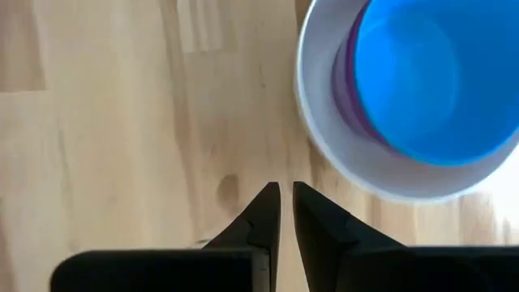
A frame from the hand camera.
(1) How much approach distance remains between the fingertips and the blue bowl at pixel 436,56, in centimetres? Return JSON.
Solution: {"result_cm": 9.7}
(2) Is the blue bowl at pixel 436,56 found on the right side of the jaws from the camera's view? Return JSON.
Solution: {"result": true}
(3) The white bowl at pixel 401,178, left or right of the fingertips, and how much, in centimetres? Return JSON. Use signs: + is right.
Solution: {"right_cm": 7.8}
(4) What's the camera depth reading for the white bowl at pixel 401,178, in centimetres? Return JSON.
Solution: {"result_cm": 16.6}
